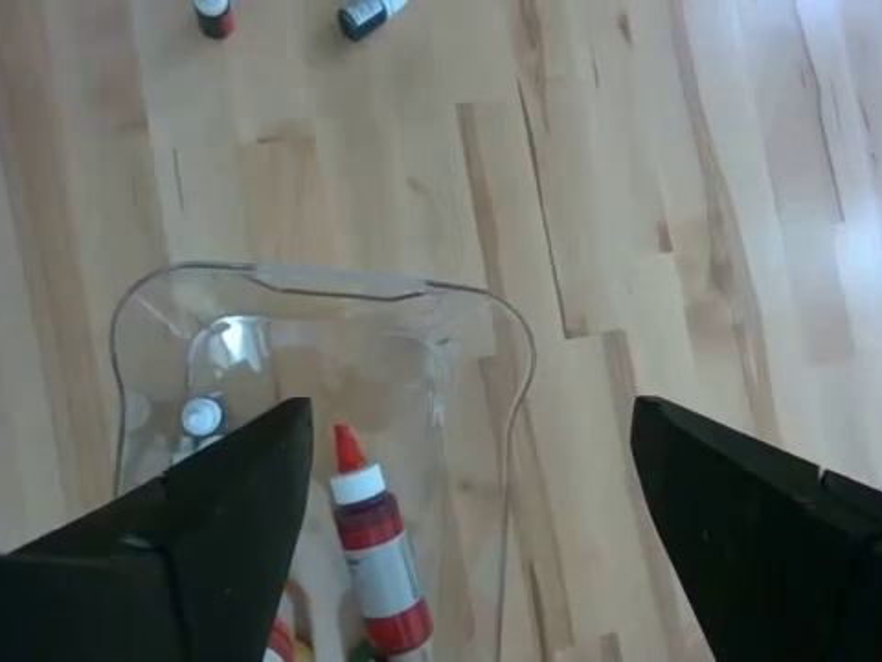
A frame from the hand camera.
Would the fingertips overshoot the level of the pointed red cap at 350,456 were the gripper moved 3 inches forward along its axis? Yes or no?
no

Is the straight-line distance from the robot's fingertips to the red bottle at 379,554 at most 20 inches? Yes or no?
yes

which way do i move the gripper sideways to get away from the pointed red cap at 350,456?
right

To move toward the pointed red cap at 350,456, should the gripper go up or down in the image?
down

